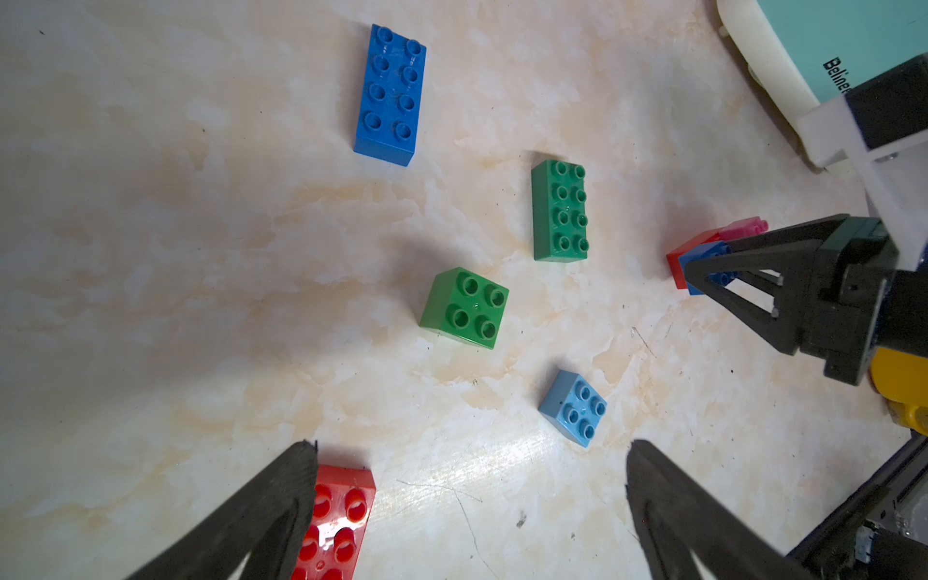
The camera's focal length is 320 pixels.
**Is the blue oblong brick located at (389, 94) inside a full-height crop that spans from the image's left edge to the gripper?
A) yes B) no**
A

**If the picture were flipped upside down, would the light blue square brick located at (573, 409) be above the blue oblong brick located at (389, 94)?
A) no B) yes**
B

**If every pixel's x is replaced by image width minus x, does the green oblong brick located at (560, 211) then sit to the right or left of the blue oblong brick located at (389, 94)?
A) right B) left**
B

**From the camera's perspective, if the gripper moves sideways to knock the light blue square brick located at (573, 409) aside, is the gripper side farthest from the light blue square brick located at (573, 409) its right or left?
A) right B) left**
B

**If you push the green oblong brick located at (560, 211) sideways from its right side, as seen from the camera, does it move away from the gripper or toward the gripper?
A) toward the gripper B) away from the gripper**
A

